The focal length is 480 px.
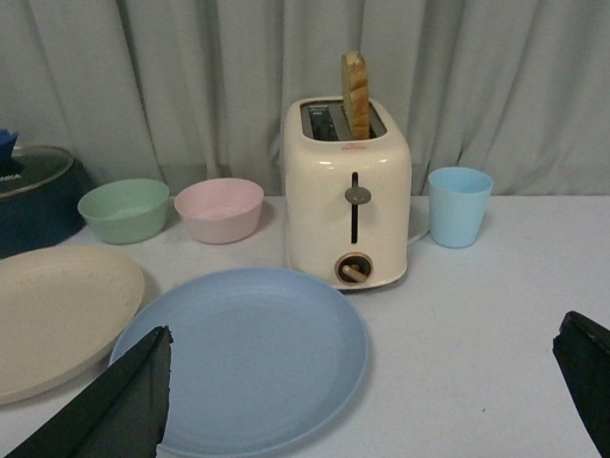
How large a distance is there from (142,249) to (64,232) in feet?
0.375

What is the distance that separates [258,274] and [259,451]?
0.661ft

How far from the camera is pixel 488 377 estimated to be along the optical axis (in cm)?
41.8

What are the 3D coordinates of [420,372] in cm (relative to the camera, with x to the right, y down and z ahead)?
(10.3, 12.8, 42.3)

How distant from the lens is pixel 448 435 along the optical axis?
369 mm

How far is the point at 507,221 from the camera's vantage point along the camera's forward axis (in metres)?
0.647

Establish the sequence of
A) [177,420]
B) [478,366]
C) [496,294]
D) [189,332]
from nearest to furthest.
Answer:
1. [177,420]
2. [478,366]
3. [189,332]
4. [496,294]

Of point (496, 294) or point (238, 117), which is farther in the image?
point (238, 117)

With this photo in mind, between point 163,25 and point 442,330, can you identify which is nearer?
point 442,330

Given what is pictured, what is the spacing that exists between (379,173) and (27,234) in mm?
445

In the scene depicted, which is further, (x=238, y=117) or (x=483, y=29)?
(x=238, y=117)

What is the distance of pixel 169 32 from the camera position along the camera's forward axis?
57.8cm

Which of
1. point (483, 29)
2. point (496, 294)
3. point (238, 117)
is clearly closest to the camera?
point (496, 294)

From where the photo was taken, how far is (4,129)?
658 millimetres

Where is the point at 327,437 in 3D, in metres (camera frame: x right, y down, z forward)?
(0.018, 0.162, 0.368)

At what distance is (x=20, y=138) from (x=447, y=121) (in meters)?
0.595

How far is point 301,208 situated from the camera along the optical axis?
47.2 centimetres

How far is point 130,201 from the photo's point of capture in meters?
0.673

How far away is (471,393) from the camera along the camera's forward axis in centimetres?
40.3

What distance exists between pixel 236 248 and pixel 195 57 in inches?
9.50

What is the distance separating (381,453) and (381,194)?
22.6 cm

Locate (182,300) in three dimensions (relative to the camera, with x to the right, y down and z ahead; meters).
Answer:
(-0.124, 0.072, 0.483)

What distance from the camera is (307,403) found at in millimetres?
390
